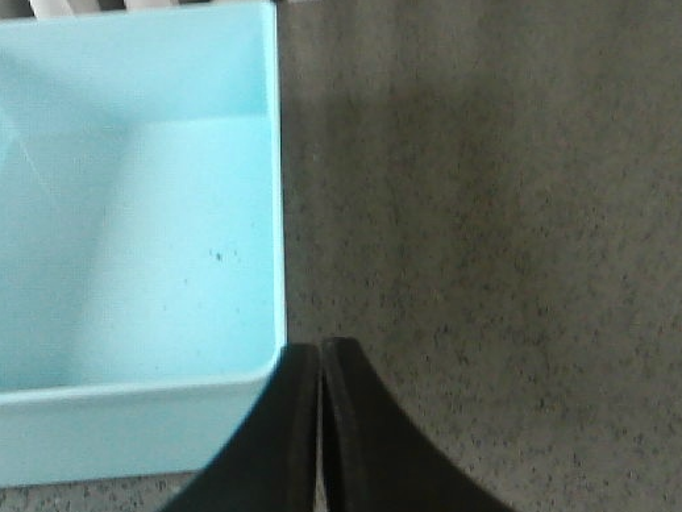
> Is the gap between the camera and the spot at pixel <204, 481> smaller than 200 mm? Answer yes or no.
yes
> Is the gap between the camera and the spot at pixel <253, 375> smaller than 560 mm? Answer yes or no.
yes
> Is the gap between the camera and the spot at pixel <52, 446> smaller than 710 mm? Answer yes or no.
yes
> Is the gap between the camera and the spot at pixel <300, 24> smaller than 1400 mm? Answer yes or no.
yes
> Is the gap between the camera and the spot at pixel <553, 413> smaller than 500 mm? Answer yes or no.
yes
